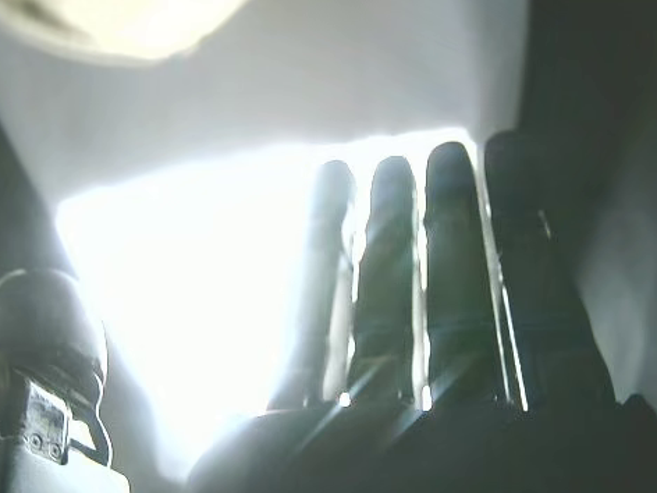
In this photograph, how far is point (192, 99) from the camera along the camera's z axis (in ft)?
1.735

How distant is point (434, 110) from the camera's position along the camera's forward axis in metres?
0.511

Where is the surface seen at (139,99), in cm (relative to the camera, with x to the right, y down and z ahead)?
(-22.6, -17.5, 53.3)

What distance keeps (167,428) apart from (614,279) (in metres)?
0.743

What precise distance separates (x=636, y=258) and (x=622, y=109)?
0.169 meters

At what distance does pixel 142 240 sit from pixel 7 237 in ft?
0.555

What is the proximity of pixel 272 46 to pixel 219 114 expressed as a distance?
0.332 feet

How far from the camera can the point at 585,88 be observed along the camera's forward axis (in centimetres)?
46.8

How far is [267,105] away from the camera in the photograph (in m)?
0.526

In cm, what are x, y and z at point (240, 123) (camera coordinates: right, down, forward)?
(-10.6, -14.7, 53.8)

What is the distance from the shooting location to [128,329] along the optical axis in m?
0.709

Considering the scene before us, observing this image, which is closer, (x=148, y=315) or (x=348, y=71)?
(x=348, y=71)

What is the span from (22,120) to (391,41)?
466 millimetres

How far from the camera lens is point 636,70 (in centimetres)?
43.6

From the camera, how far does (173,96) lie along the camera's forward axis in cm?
52.9

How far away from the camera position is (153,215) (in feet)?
1.984

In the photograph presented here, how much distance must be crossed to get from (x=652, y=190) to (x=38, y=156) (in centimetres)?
74.0

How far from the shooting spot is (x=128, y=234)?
624 mm

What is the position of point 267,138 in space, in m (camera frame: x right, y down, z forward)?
(-0.073, -0.130, 0.544)
